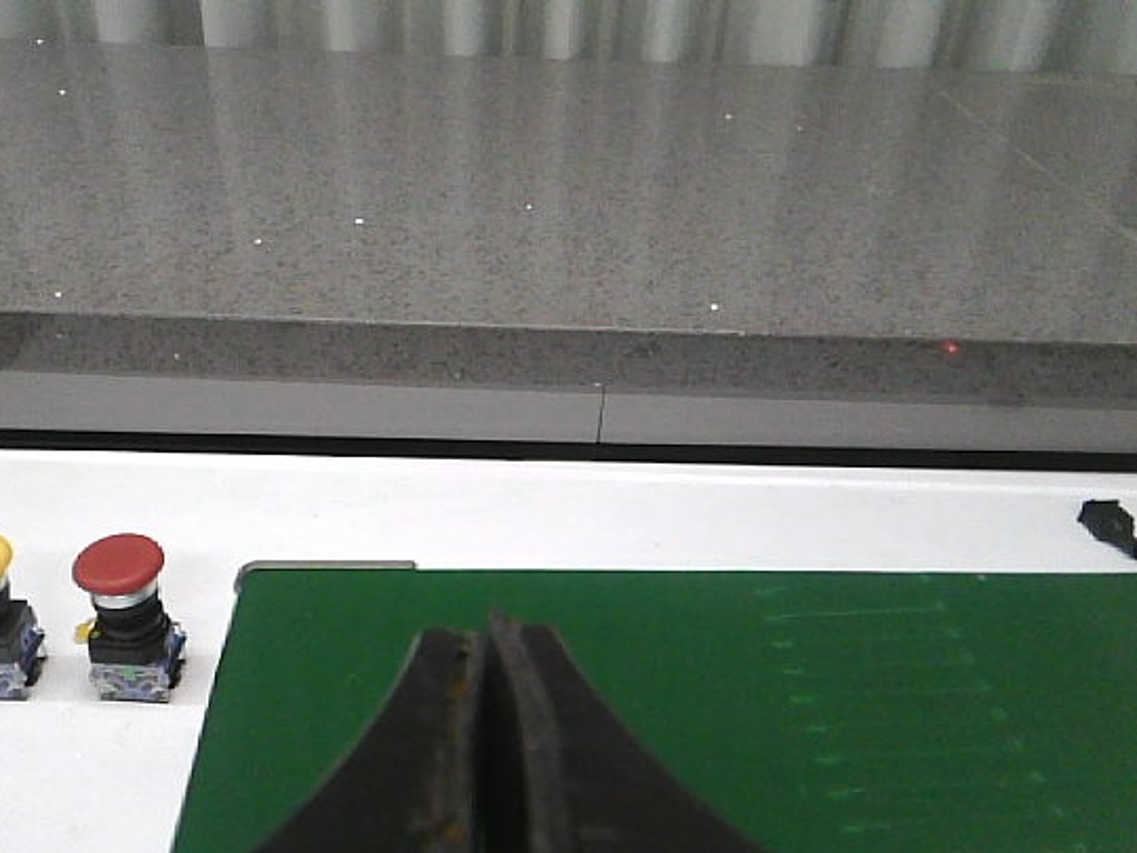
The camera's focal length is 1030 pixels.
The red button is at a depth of 45.5 cm.
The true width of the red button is 3.7 cm.
